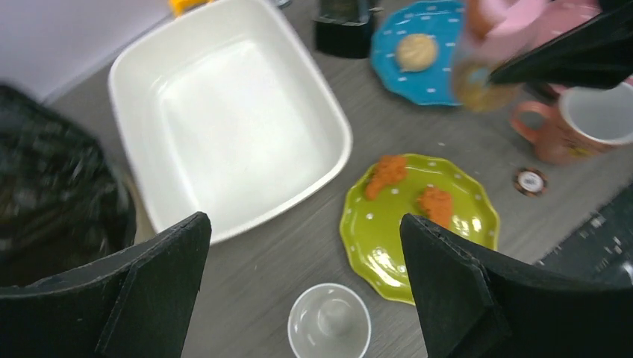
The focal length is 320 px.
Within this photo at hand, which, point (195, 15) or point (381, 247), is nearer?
point (381, 247)

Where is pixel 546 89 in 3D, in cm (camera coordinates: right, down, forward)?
(33.0, -12.9, 45.9)

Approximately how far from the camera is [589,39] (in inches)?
7.53

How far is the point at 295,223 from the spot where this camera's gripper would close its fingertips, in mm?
309

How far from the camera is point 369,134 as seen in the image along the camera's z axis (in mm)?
482

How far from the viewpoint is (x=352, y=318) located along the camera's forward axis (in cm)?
38.5

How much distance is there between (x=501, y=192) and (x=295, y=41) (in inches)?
13.77

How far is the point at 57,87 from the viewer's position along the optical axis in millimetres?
613

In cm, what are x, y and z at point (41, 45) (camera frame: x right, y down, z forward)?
(-47.3, -23.2, 54.9)

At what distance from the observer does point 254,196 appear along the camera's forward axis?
47.3cm

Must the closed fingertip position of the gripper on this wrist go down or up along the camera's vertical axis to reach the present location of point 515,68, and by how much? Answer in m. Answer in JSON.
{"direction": "up", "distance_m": 0.097}

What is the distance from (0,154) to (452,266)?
326mm

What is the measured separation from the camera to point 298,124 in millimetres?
502

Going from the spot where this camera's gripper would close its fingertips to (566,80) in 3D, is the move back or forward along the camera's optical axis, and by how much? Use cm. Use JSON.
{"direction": "forward", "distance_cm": 7.9}

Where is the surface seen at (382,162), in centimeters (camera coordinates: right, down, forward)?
(8.6, -2.2, 42.1)

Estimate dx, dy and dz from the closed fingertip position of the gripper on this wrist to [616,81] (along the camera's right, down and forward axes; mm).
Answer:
(207, -85, 68)

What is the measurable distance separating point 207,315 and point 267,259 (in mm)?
108

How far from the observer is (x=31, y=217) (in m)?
0.255

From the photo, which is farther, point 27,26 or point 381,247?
point 27,26

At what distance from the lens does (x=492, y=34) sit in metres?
0.209

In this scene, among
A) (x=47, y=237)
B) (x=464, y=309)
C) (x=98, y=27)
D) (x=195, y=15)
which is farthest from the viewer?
(x=98, y=27)

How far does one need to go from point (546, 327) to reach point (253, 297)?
412 millimetres

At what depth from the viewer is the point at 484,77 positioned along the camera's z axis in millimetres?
241

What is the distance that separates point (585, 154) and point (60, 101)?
82.8 centimetres

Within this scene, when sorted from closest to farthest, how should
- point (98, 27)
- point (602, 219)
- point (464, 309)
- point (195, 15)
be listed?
point (464, 309) → point (602, 219) → point (195, 15) → point (98, 27)

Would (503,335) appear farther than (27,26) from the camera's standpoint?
No

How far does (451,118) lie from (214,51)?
1.332 feet
